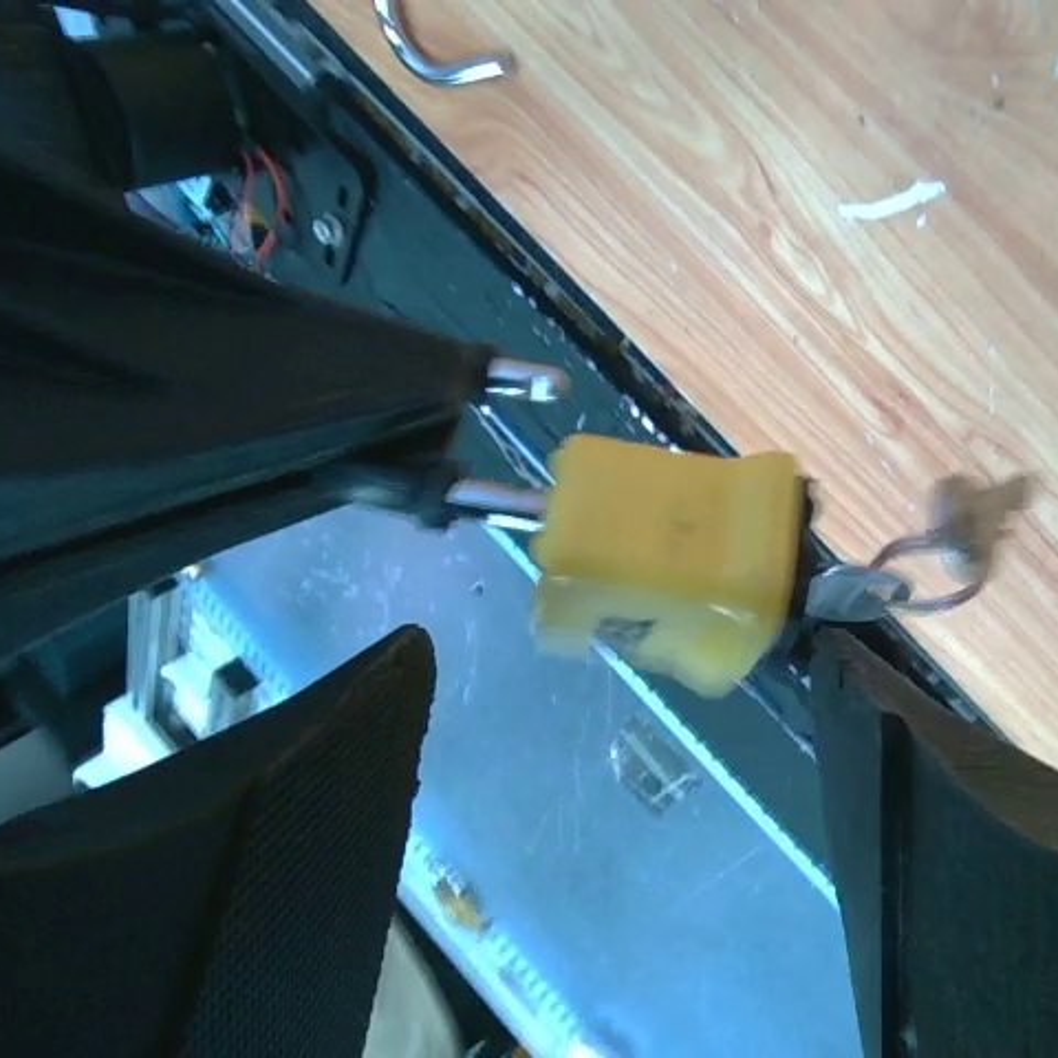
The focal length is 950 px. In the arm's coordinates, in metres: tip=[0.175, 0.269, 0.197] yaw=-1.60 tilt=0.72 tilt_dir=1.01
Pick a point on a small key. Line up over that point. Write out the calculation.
Small key: pixel (843, 605)
Going straight down, the gripper lands at: (1021, 338)
Error right in the picture ~ 0.027 m, ignoring height (the point only appears left of the landing spot because of the viewpoint)
Error up in the picture ~ 0.008 m, ignoring height (the point only appears below the landing spot because of the viewpoint)
Picture right, in the arm's axes = (cos(yaw), sin(yaw)) = (cos(-1.60), sin(-1.60)) = (-0.029, -1.000)
Picture up, in the arm's axes = (-sin(yaw), cos(yaw)) = (1.000, -0.029)
Move = error right * picture right + error up * picture up = 0.027 * (-0.029, -1.000) + 0.008 * (1.000, -0.029) = (0.007, -0.027) m
New position = tip + move = (0.175, 0.269) + (0.007, -0.027) = (0.182, 0.242) m
Length of the move = sqrt(0.007**2 + (-0.027)**2) = 0.028 m
Lined up already (within 0.02 m)? 0.028 >= 0.02, so no
